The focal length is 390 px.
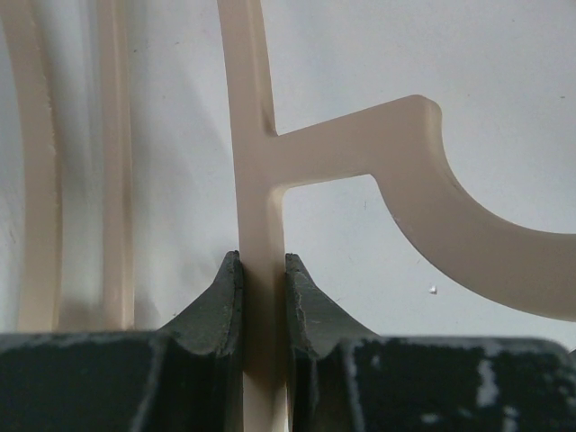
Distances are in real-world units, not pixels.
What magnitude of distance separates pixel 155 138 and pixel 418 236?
15.9cm

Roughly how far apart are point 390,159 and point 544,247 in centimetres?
3.9

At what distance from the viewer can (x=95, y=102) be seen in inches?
8.00

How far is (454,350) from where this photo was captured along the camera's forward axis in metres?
0.034

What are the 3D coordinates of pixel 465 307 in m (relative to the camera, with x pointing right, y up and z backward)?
(0.103, -0.053, -0.228)

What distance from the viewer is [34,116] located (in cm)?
19.1

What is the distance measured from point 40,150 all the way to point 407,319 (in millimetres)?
216

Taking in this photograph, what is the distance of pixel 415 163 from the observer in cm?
9.6

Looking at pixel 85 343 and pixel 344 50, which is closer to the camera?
pixel 85 343

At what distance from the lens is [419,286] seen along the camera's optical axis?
0.736 feet

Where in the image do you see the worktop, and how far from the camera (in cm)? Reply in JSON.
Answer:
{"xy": [518, 72], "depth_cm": 25.2}

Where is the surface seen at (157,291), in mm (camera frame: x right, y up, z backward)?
(-68, -39, -198)

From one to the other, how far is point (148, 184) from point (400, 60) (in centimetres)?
16.6

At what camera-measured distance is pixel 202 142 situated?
0.693 ft

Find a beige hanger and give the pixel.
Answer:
(356, 135)

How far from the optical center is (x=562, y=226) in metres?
0.245

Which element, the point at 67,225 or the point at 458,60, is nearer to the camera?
the point at 67,225

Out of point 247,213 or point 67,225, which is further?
point 67,225

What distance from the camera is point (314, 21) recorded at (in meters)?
0.231
